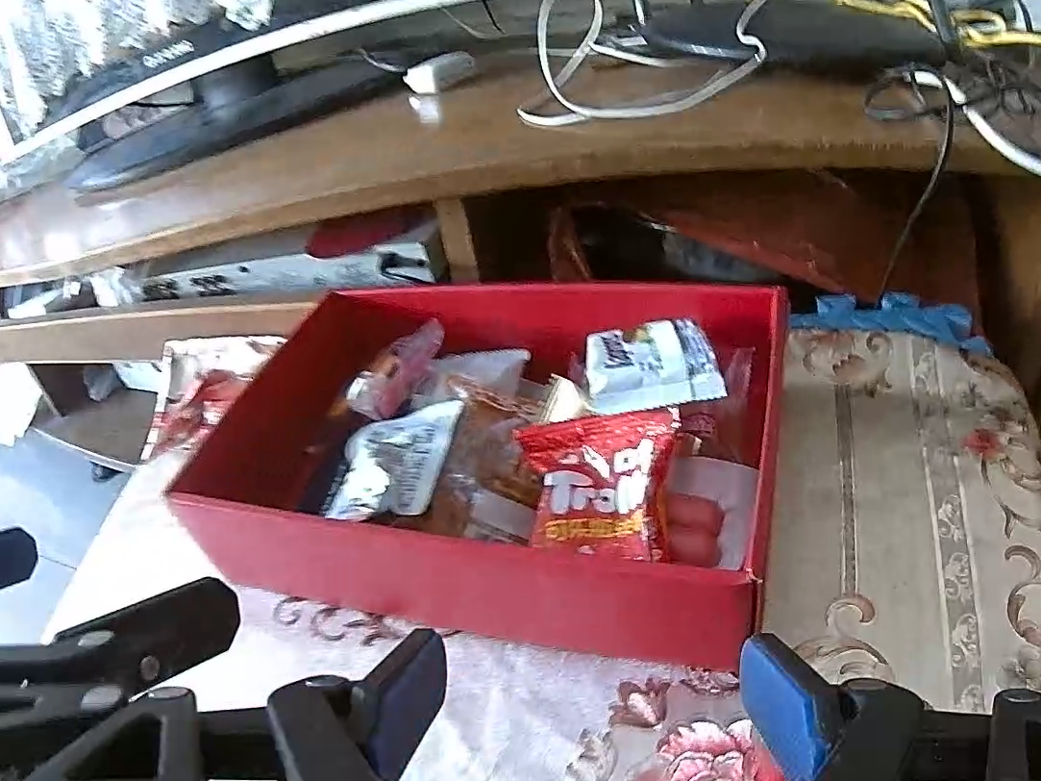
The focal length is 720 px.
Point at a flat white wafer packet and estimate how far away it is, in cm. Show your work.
Location: (656, 367)
Opposite edges: (583, 379), (715, 354)
Apparent size = √((715 − 583)² + (379 − 354)²) = 134 px
Real size ≈ 6.0 cm
Distance = focal length × real size / apparent size = 720 × 6.0 / 134 = 32.2 cm
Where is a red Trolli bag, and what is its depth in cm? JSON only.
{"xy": [598, 485], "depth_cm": 30.9}
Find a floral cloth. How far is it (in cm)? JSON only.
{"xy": [920, 505], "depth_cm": 32.9}
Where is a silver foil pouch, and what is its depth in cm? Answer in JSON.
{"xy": [392, 467], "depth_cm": 31.6}
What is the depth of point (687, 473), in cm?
32.6
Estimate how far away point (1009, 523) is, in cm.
30.9
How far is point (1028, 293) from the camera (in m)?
0.459
